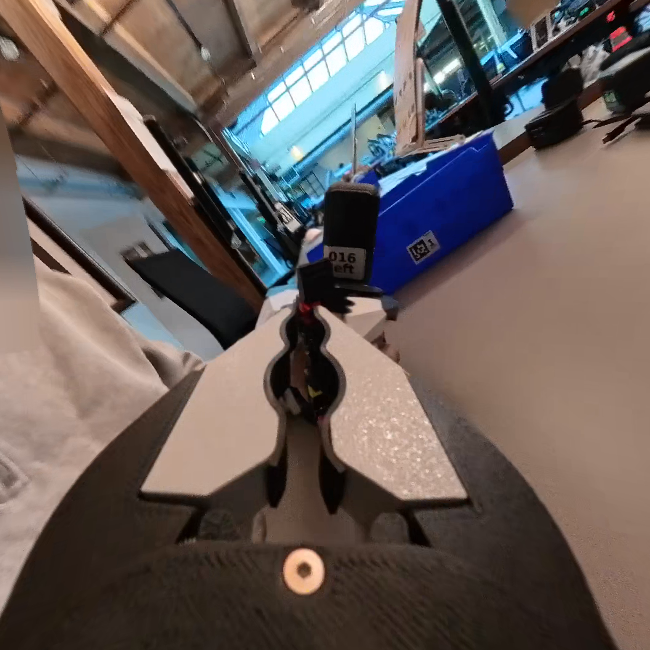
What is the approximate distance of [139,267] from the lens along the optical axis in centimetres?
108.5

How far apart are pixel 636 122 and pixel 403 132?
950 mm

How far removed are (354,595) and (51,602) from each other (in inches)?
1.75

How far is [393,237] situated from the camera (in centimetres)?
47.1

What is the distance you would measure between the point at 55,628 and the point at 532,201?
21.99 inches

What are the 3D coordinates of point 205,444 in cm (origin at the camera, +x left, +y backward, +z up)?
(2.6, -7.1, -2.6)

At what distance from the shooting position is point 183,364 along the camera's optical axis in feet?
1.366

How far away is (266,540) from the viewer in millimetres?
234

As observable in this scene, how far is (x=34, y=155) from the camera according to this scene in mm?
3692

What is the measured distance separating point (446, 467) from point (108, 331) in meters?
0.362

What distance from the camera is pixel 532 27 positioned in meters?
2.246

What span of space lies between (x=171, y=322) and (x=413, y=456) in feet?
16.089

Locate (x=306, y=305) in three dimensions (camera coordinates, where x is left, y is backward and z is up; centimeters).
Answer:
(0.9, -14.3, 0.8)

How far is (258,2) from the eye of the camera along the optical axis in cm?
470.2

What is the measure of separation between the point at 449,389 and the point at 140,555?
0.776 feet

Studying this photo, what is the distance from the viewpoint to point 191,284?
4.160 ft

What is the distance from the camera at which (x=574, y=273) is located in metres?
0.283

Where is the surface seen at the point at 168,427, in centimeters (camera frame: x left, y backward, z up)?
(3.6, -7.5, -2.4)
